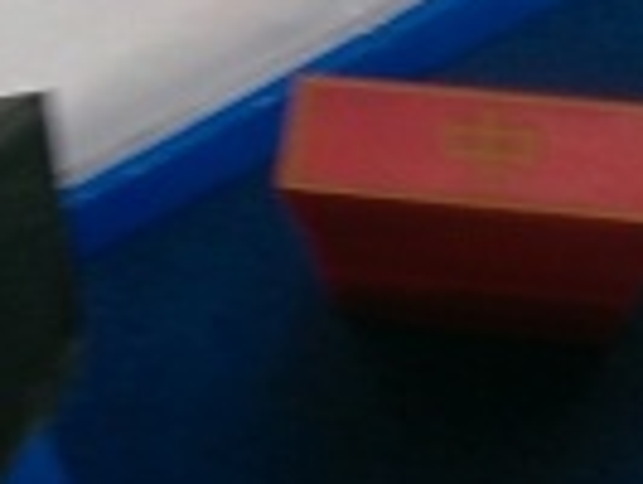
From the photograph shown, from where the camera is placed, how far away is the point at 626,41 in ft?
0.43

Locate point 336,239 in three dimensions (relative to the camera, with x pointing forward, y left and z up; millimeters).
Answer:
(100, -2, 0)

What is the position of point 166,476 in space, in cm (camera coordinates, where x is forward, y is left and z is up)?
(12.3, 1.7, -2.7)

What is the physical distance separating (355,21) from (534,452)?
0.07 meters

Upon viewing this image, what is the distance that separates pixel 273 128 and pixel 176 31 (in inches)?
1.33

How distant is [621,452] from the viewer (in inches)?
4.56

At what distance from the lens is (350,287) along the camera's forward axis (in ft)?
0.38

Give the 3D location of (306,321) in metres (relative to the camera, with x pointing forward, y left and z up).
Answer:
(0.127, 0.001, -0.010)

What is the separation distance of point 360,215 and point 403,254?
0.01 meters

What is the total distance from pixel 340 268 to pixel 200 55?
0.203ft

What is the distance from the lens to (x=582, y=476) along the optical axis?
0.12 m

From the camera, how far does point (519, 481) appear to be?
117 millimetres

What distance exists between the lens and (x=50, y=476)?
0.12m

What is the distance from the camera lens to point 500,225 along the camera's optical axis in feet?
0.29

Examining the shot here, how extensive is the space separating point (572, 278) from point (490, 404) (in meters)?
0.03

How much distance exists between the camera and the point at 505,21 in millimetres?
135

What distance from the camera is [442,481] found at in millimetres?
118
